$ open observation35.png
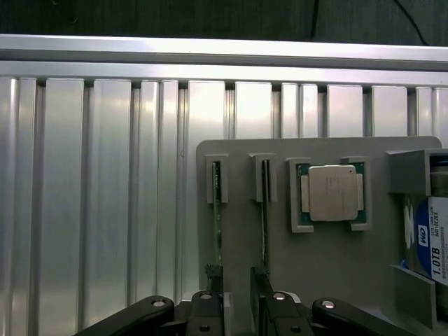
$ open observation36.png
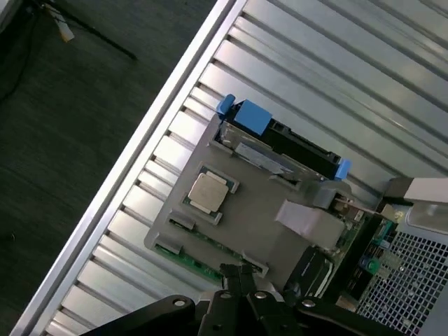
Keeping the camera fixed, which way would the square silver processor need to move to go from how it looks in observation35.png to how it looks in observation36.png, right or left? left
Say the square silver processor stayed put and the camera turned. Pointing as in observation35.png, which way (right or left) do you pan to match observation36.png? right
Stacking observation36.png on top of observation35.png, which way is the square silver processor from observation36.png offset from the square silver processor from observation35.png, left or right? left
